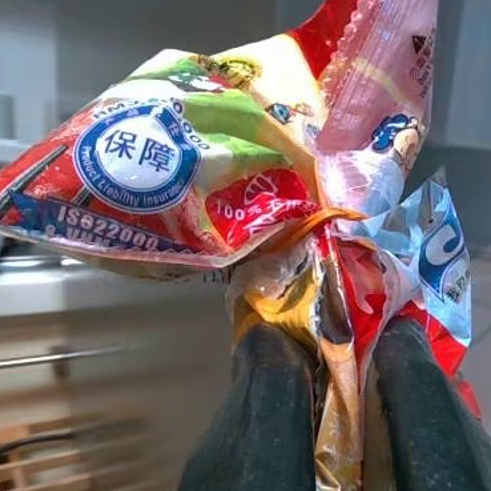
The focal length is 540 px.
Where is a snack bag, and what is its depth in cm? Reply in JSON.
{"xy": [254, 161], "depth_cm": 9.7}
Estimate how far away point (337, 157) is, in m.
0.110
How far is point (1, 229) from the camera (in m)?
0.078
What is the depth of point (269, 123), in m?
0.101
